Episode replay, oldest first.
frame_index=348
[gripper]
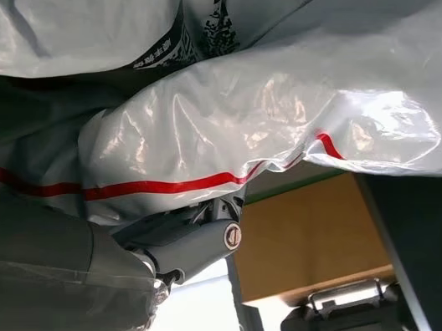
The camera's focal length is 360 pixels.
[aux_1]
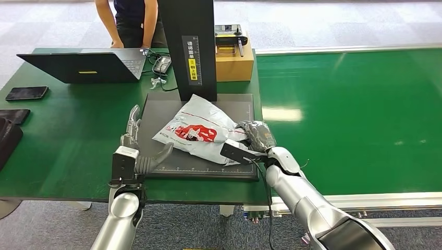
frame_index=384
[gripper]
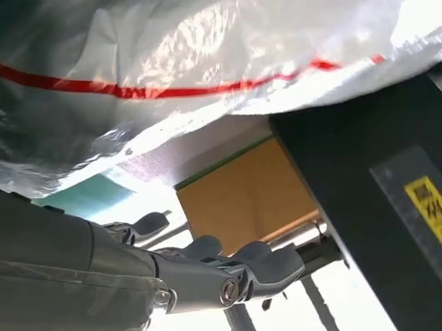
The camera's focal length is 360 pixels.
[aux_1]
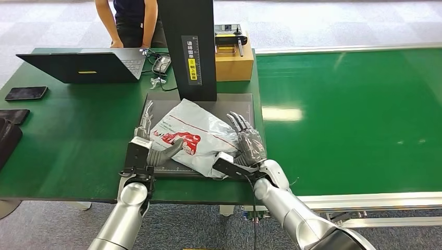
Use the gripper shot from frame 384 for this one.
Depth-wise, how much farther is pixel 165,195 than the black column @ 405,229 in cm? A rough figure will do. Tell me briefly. 23 centimeters behind.
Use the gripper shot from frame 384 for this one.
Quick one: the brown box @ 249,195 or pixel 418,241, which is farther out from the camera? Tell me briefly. Farther: the brown box @ 249,195
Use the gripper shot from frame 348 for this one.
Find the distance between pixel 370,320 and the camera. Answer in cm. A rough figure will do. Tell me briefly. 46 centimeters.
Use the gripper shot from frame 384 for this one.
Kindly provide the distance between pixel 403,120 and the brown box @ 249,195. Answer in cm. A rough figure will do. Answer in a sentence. It comes to 23 centimeters.
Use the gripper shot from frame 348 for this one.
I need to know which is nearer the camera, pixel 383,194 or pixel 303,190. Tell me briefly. Pixel 383,194.
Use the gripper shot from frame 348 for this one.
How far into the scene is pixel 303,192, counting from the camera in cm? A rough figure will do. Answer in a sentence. It's 48 centimeters away.
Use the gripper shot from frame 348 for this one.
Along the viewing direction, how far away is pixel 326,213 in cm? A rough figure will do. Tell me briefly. 45 centimeters or so.
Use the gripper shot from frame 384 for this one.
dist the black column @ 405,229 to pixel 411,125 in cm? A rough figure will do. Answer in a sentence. The distance is about 10 centimeters.
